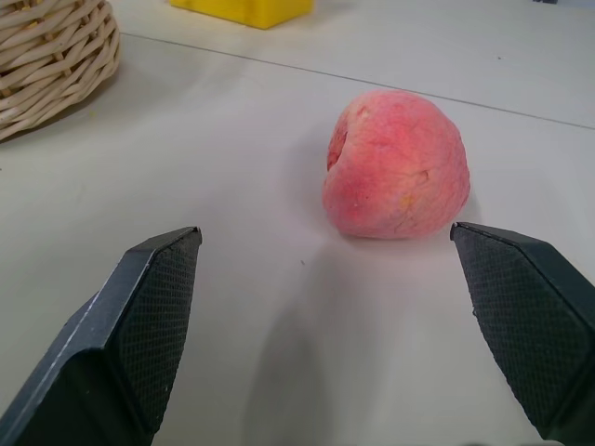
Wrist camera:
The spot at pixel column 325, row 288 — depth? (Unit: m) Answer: about 0.140 m
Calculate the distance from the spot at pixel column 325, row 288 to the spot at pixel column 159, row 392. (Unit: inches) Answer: about 3.2 in
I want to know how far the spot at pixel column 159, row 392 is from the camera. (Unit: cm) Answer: about 6.9 cm
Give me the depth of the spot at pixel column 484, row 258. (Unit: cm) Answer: about 8.7 cm
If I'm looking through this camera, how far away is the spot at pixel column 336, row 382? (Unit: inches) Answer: about 4.5 in
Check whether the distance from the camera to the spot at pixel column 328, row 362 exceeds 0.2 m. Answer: no
